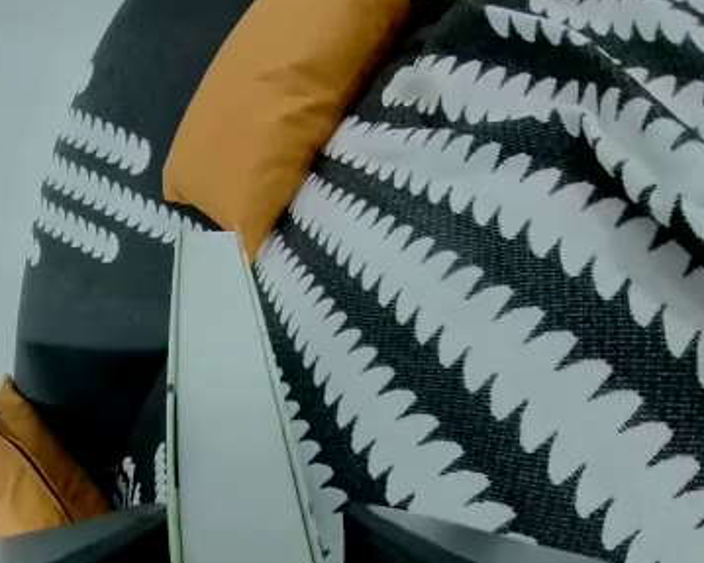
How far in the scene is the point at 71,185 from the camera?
0.292 metres

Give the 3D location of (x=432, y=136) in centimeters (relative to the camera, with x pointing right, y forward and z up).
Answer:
(5.7, 20.7, 9.8)

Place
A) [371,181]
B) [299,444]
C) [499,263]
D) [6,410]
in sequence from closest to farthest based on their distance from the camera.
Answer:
[499,263] → [299,444] → [371,181] → [6,410]

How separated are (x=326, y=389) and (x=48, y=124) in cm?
52.3

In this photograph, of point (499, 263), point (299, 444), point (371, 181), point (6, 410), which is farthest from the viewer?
point (6, 410)

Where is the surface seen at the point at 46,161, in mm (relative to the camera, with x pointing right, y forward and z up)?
(-421, 291, 214)

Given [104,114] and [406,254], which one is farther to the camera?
[104,114]

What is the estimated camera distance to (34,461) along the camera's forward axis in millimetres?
181

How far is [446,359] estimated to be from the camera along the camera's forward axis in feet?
0.474

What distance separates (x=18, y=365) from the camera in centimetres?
31.4

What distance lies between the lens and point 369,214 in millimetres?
218

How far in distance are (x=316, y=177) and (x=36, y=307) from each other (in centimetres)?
48.2

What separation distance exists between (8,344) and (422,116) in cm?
73.4

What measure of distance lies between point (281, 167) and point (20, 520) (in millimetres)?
465

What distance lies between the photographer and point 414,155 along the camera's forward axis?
212 millimetres

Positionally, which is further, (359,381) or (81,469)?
(81,469)

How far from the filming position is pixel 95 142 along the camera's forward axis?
29.0 centimetres

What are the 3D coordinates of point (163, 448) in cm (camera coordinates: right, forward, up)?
(-25.5, 30.9, -22.8)

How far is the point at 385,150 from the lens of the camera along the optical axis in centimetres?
23.5

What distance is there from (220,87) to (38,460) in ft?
1.945

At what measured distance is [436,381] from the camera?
0.468ft

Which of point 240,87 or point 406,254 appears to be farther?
point 240,87

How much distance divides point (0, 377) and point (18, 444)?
0.317 meters
